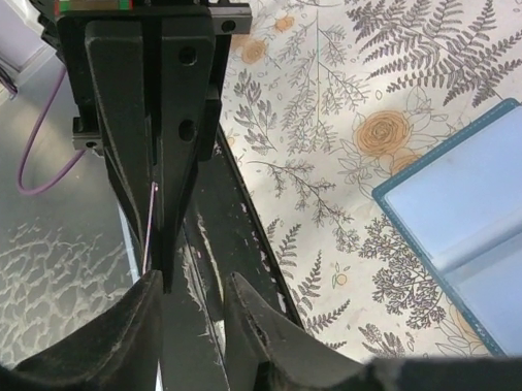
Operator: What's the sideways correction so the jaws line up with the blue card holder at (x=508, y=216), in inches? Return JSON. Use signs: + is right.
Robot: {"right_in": 7.2}
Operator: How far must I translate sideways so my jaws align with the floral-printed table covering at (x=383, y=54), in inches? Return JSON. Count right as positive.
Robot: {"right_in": 6.0}
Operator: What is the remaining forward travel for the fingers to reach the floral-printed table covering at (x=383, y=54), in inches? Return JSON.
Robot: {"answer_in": 10.1}
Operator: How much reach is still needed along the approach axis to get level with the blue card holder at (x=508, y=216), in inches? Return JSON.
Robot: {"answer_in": 3.4}
